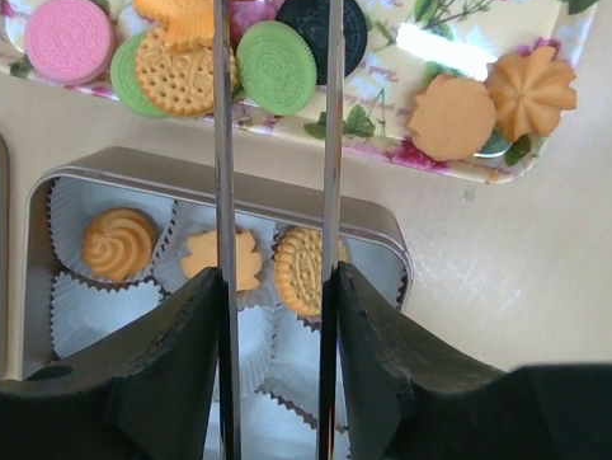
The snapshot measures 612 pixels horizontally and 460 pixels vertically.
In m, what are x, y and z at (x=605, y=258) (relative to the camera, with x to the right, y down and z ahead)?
(0.165, 0.016, 0.278)

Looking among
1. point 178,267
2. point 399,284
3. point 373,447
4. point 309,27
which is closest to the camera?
point 373,447

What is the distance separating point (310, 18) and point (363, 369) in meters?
0.19

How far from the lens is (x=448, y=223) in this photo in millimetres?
278

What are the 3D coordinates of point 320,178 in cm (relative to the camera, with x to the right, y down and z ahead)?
(0.8, -2.8, 27.5)

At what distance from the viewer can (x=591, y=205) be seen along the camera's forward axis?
26.9cm

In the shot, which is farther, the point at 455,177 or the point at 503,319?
the point at 503,319

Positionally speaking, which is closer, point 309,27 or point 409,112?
point 309,27

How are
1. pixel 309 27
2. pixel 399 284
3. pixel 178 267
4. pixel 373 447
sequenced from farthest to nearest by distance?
pixel 178 267 → pixel 399 284 → pixel 309 27 → pixel 373 447

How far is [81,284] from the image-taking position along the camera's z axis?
0.27 meters

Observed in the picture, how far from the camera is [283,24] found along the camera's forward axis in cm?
22.6

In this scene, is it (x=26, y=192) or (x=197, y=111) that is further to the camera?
(x=26, y=192)

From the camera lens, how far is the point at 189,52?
0.23 metres

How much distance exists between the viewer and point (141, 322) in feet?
0.33

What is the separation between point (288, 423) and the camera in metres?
0.32

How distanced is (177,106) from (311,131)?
0.07 m

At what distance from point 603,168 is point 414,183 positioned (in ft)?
0.32

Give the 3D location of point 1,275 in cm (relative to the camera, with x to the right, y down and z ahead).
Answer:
(-18.5, 2.7, 30.1)

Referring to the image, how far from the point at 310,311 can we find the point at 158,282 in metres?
0.09

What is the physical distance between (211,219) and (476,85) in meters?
0.15

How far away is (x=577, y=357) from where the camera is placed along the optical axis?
0.30m

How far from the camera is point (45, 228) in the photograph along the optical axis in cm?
25.2

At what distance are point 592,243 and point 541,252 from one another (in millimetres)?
27
